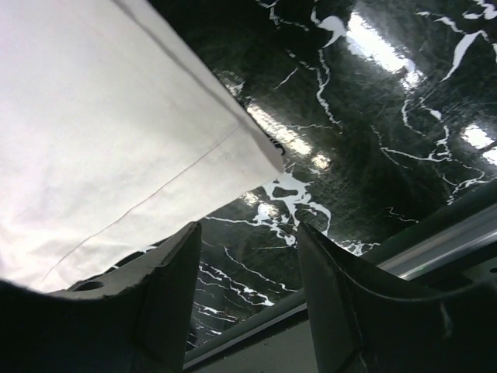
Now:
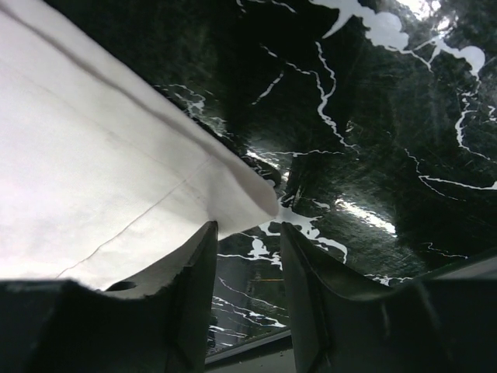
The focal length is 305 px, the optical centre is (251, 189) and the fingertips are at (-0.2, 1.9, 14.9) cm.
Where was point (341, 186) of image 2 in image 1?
[328, 155]
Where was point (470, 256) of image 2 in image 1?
[421, 221]
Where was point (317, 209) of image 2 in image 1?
[310, 175]
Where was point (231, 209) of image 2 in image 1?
[250, 169]
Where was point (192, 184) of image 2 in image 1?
[224, 148]
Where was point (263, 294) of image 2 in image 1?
[259, 264]
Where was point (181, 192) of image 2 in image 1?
[213, 155]
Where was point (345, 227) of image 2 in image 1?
[329, 192]
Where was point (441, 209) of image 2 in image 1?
[397, 176]
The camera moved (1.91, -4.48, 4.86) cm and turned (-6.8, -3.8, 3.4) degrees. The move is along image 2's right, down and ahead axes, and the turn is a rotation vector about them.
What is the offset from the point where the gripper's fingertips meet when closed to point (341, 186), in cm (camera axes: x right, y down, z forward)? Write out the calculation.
Same point in image 1: (328, 155)
Lens distortion: small
Corrected for the turn = (328, 155) rotated by (6.8, 3.8, -3.4) degrees = (349, 111)
Disparity in y = 111 - 186 = -75 px
Pixels from centre = 111 - 189 = -78 px
Depth = (focal length · move down - pixels from centre · move ahead) / disparity = (305 · (-4.48) - (-78) · 4.86) / (-75) = (-1366.4 - (-379.08)) / (-75) = -987.32 / (-75) = 13.2 cm
Right of the camera = (x - centre x) · depth / focal length = (341 - 251) · 13.2 / 305 = 3.9 cm
Down from the camera = (y - centre y) · depth / focal length = (186 - 189) · 13.2 / 305 = -0.1 cm
Offset = (right, down, depth) - fingertips = (3.9, -0.1, 13.2) - (-0.2, 1.9, 14.9) = (4.1, -2.0, -1.7) cm
Is that point where the fingertips would close? no
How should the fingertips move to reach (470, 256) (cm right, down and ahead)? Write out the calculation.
Same point in image 1: (421, 221)
Lens distortion: small
Corrected for the turn = (421, 221) rotated by (6.8, 3.8, -3.4) degrees = (449, 174)
Disparity in y = 174 - 256 = -82 px
Pixels from centre = 174 - 189 = -15 px
Depth = (focal length · move down - pixels from centre · move ahead) / disparity = (305 · (-4.48) - (-15) · 4.86) / (-82) = (-1366.4 - (-72.9)) / (-82) = -1293.5 / (-82) = 15.8 cm
Right of the camera ≈ 11.5 cm
Down from the camera ≈ 3.5 cm
Offset = (right, down, depth) - fingertips = (11.5, 3.5, 15.8) - (-0.2, 1.9, 14.9) = (11.7, 1.6, 0.9) cm
Is that point where the fingertips would close? no
